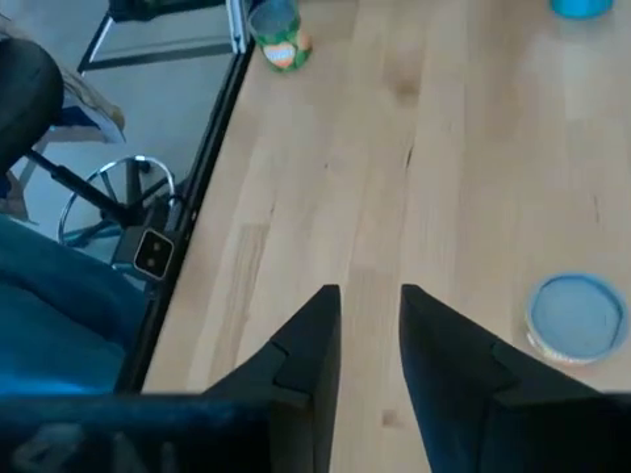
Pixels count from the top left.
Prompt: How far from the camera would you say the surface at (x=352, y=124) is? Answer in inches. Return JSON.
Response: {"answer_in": 18.7}

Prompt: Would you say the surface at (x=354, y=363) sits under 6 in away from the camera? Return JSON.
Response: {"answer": false}

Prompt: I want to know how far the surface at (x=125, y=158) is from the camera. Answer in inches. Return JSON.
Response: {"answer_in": 66.1}

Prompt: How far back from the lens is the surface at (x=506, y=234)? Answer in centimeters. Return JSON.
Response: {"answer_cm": 36.4}

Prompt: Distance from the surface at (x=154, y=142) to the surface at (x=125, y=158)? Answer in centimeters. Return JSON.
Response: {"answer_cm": 16.5}

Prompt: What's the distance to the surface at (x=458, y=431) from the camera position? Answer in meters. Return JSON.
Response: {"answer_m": 0.073}

